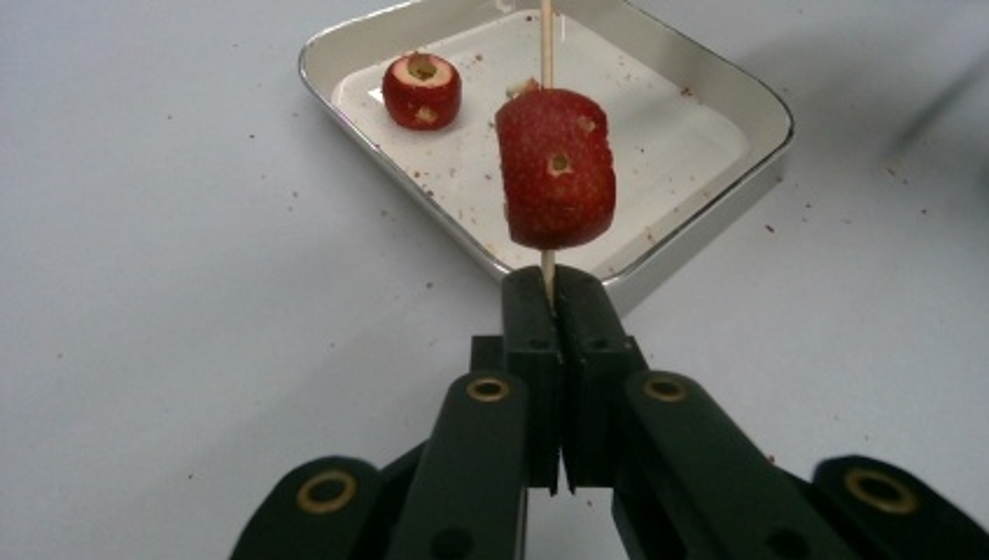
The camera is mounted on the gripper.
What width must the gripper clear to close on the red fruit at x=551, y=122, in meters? Approximately 0.018 m.
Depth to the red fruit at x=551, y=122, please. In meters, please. Approximately 0.078 m.
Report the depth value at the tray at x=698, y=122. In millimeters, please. Approximately 213 mm.
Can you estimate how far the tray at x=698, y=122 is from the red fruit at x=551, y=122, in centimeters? Approximately 16.2 cm.
